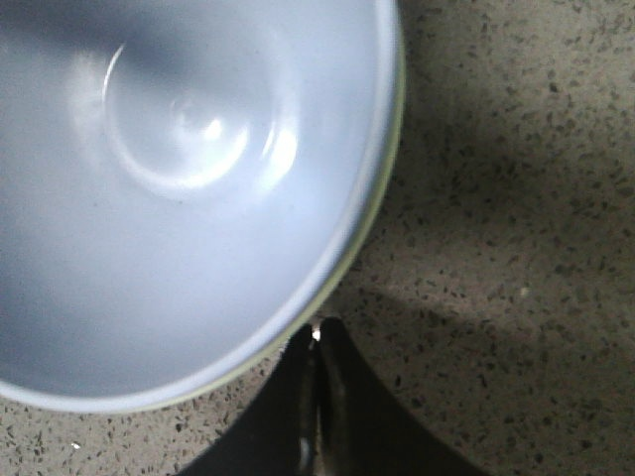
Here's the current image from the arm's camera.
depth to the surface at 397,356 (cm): 14.2
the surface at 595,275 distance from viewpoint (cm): 13.1
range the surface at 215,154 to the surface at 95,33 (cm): 4.9
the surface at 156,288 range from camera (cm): 13.4
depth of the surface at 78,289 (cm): 13.2
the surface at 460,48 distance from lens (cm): 14.7
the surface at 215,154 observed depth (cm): 15.2
